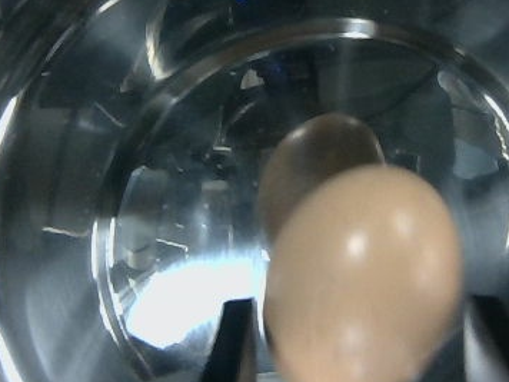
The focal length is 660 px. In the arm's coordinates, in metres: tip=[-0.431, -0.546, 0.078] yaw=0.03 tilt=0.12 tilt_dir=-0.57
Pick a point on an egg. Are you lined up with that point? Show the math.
Egg: at (363, 283)
Spot straight below the gripper: (359, 338)
Offset right in the picture: about -0.003 m
Offset up in the picture: about 0.024 m
Picture right, in the arm's axes = (cos(yaw), sin(yaw)) = (cos(0.03), sin(0.03)) = (1.000, 0.030)
Picture up, in the arm's axes = (-sin(yaw), cos(yaw)) = (-0.030, 1.000)
Move = offset right * picture right + offset up * picture up = -0.003 * (1.000, 0.030) + 0.024 * (-0.030, 1.000) = (-0.004, 0.024) m
Target = tip + move = (-0.431, -0.546) + (-0.004, 0.024) = (-0.435, -0.522) m
Length of the move = sqrt((-0.004)^2 + 0.024^2) = 0.024 m
Lined up (within 0.02 m)? 0.024 >= 0.02, so no
